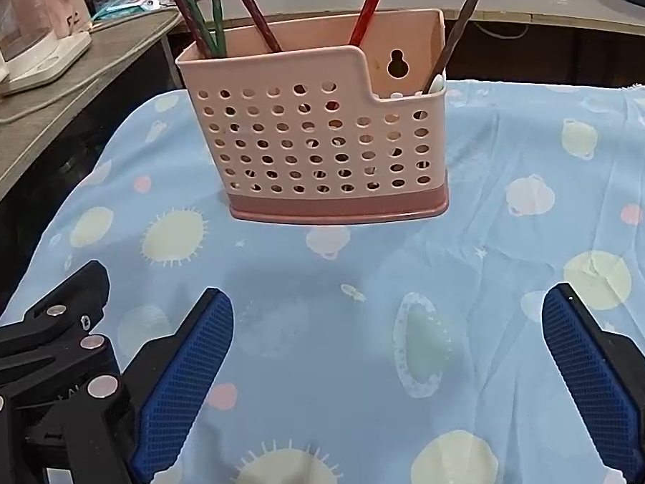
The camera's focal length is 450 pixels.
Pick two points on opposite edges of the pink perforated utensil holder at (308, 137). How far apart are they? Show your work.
Actual size ≈ 15.9 cm
Opposite edges: (308, 18), (324, 223)
Apparent size = √((324 - 308)² + (223 - 18)²) = 206 px
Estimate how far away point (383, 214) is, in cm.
34.6
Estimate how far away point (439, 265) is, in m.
0.308
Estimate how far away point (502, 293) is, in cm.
28.5
